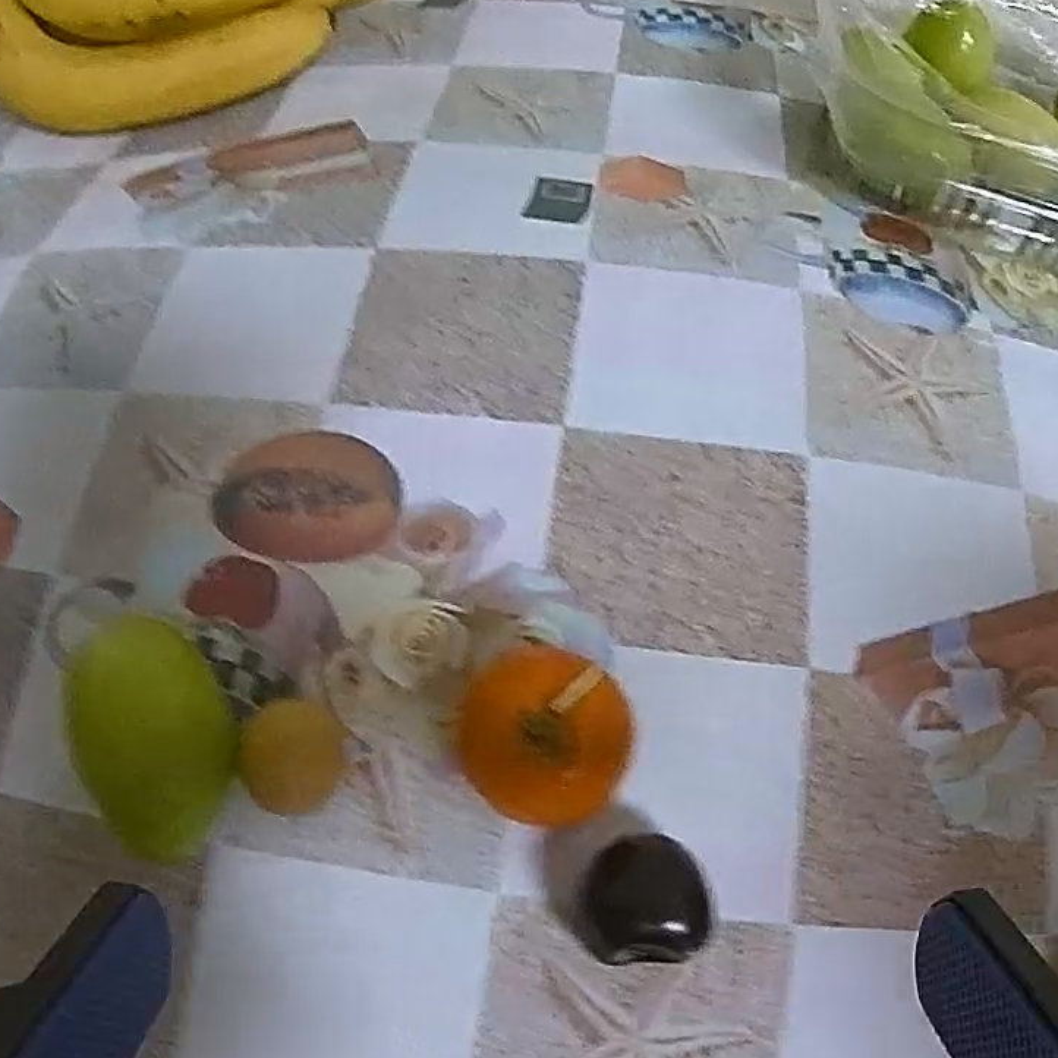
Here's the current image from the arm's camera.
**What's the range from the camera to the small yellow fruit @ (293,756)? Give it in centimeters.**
The camera is 18 centimeters from the small yellow fruit @ (293,756).

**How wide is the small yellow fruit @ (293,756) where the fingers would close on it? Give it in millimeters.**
roughly 24 millimeters

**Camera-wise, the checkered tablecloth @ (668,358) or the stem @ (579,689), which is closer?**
The stem is closer.

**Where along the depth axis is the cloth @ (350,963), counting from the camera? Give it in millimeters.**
Close to 185 millimeters.

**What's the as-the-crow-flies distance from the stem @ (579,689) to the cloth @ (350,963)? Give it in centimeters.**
Around 8 centimeters, point to point.

